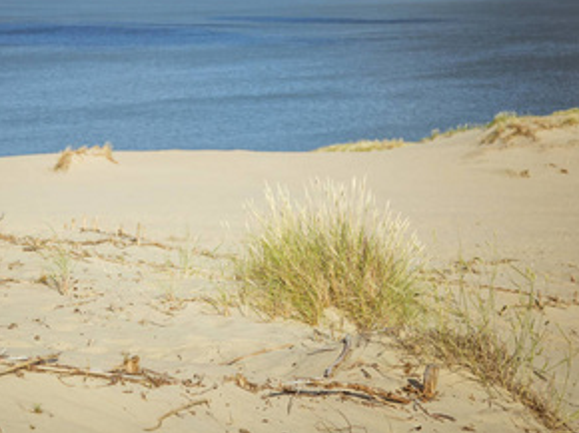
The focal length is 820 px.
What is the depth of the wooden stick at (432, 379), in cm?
471.9
